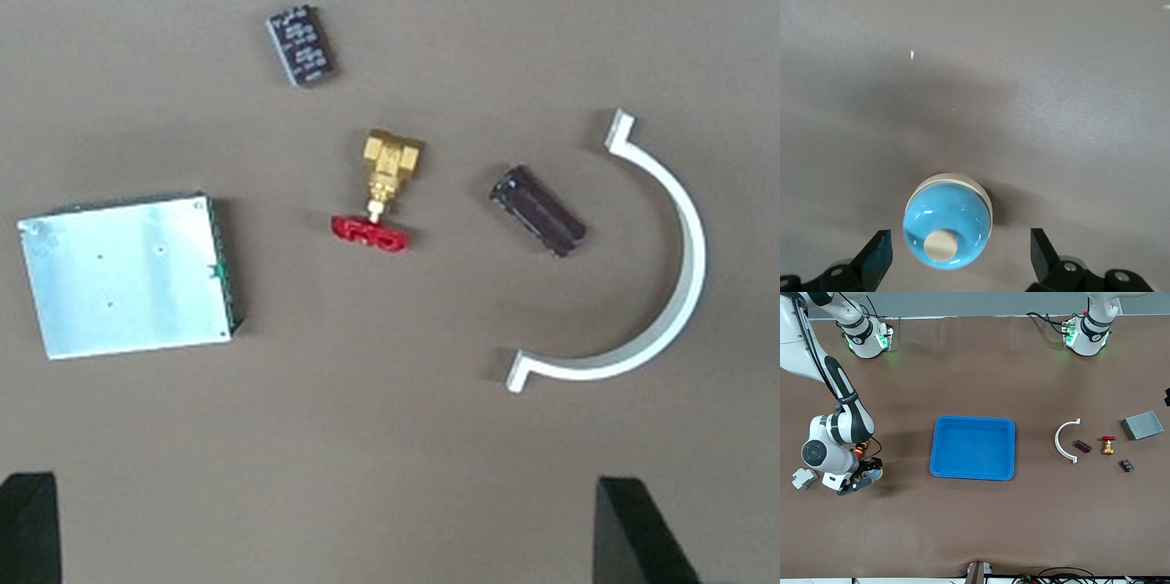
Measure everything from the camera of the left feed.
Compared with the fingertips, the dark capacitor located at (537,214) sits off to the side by 0.11 m to the right.
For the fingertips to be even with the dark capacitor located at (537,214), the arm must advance 0.42 m.
